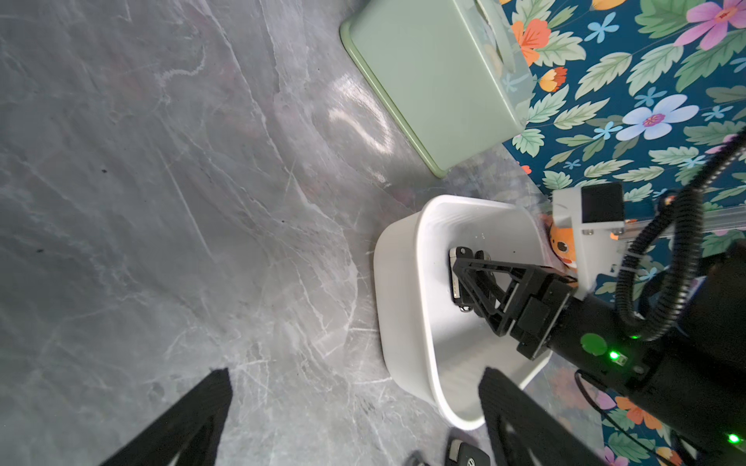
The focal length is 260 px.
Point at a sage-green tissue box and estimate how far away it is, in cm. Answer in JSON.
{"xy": [435, 81], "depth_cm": 24.8}
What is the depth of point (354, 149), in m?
0.246
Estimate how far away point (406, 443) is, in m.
0.228
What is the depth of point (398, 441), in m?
0.223
